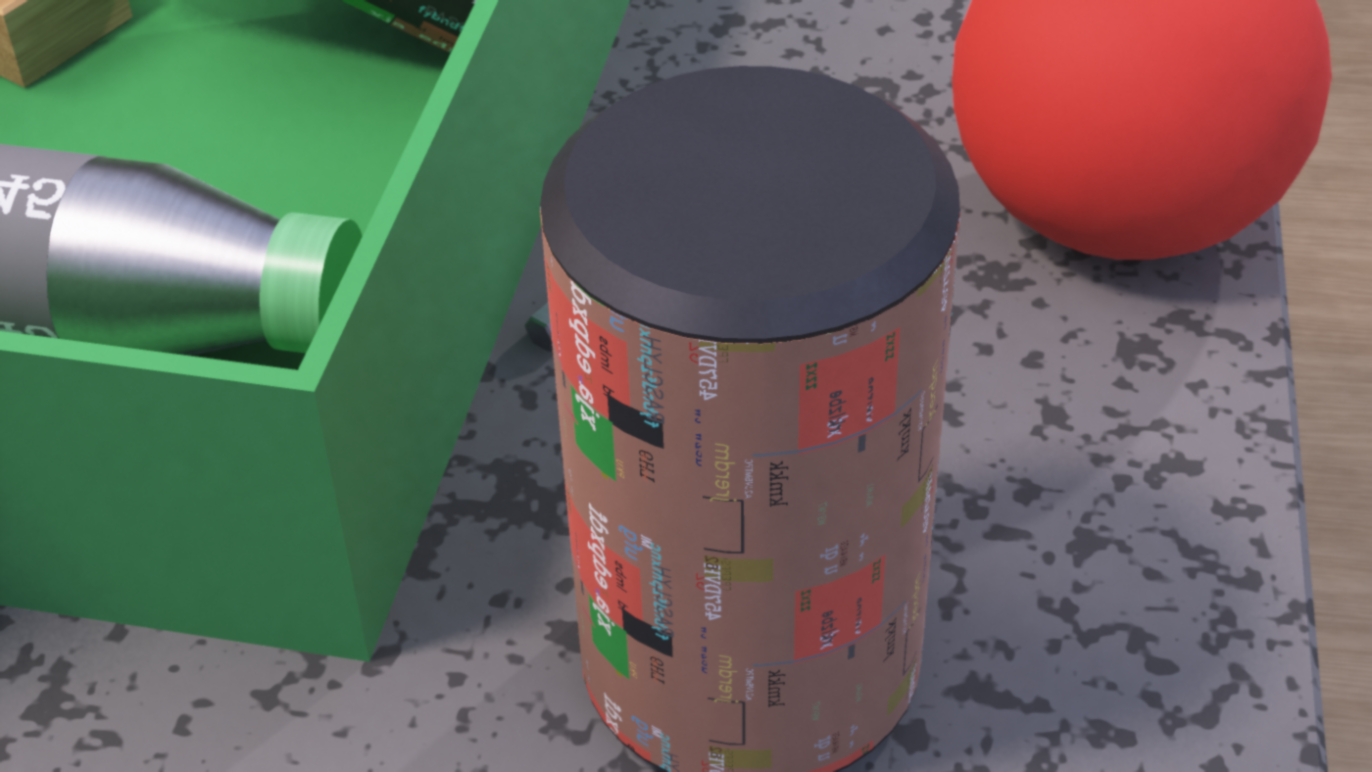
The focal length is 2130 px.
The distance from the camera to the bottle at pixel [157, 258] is 448 mm.
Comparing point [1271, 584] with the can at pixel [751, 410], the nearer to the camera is the can at pixel [751, 410].
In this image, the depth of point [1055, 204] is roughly 468 mm.
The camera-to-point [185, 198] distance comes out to 455 mm.
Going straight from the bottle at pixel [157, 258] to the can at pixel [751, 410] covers 177 mm.
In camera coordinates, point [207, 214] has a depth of 453 mm.
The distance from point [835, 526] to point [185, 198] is 183 mm.
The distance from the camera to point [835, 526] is 344 mm.
